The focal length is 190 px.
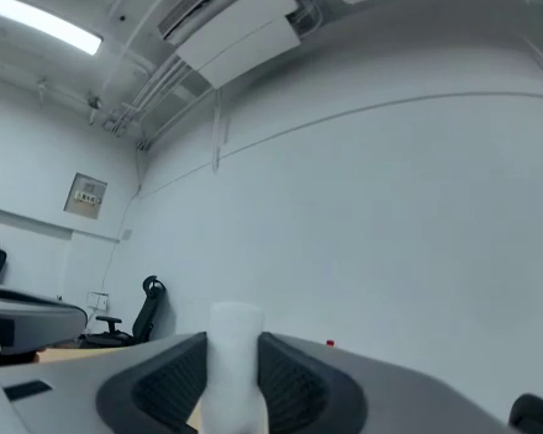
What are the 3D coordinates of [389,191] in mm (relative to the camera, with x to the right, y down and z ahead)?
(545, -125, 828)

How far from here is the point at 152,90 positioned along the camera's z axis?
172.2cm

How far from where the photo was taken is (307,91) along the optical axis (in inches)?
51.49

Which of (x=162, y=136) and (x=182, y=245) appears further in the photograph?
(x=162, y=136)

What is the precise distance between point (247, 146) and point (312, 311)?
1213mm

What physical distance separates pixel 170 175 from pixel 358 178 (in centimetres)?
186.9

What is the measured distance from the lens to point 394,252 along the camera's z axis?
0.73 meters

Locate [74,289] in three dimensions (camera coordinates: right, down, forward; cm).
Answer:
(-251.0, 87.0, 148.1)

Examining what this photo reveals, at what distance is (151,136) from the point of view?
2.43 meters

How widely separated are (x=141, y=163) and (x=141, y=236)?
1.38 meters

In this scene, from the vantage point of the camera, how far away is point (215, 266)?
1.16 meters

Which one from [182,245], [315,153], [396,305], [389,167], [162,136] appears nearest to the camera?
[396,305]

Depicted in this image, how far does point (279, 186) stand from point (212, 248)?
60.7 cm

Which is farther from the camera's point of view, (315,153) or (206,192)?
(206,192)

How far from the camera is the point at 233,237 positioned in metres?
1.17

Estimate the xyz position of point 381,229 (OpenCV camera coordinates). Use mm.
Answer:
(486, 46, 789)

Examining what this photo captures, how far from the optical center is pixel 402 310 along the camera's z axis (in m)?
0.63

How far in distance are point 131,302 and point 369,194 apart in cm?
234.3

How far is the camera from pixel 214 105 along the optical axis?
1966mm

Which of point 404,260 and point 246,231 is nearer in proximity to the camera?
point 404,260

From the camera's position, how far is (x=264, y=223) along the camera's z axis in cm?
109.2

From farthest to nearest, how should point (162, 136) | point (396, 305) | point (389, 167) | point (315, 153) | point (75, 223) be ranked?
point (162, 136) → point (75, 223) → point (315, 153) → point (389, 167) → point (396, 305)

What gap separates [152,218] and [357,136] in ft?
6.72
